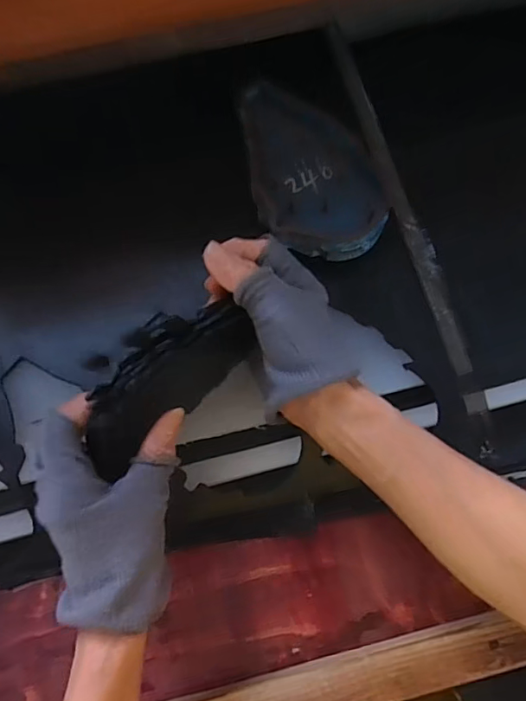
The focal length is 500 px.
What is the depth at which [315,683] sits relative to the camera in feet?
1.16

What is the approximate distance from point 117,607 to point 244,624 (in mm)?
163

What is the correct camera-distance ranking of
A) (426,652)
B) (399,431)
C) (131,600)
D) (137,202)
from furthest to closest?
1. (137,202)
2. (426,652)
3. (399,431)
4. (131,600)

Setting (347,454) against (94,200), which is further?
(94,200)

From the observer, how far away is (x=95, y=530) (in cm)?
26.3

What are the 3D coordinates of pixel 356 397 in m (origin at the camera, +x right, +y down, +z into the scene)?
(0.054, 0.027, 0.291)

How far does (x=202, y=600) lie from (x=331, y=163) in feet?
1.15

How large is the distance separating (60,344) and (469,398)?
30.7 cm

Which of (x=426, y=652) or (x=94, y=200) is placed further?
(x=94, y=200)

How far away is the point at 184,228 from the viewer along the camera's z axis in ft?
1.46

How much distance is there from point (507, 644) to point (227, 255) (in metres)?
0.33

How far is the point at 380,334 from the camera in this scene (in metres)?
0.37

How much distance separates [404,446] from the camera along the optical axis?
28.8 cm

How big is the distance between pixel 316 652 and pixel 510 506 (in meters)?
0.20

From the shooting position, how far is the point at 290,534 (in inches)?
15.58

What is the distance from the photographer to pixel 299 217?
37.7 centimetres

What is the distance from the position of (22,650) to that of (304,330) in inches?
12.88

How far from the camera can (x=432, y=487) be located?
285 millimetres

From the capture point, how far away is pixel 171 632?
385 mm

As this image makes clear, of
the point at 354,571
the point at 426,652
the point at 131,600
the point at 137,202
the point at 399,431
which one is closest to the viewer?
the point at 131,600

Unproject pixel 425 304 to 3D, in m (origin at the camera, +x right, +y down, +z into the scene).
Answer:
(0.122, -0.035, 0.379)

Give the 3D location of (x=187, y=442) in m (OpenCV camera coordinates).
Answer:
(-0.055, 0.066, 0.363)

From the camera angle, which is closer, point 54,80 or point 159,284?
point 54,80
